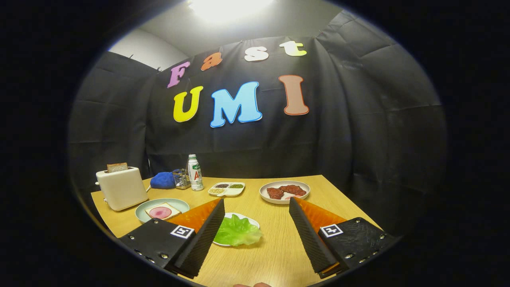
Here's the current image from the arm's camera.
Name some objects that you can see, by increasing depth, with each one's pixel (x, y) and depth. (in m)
toast slice: [164, 211], 0.283 m
brown meat piece: [273, 193], 0.473 m
brown meat piece: [295, 189], 0.479 m
white plate: [263, 191], 0.516 m
white divided dish: [228, 191], 0.538 m
blue cloth: [162, 180], 0.550 m
white bottle: [194, 169], 0.570 m

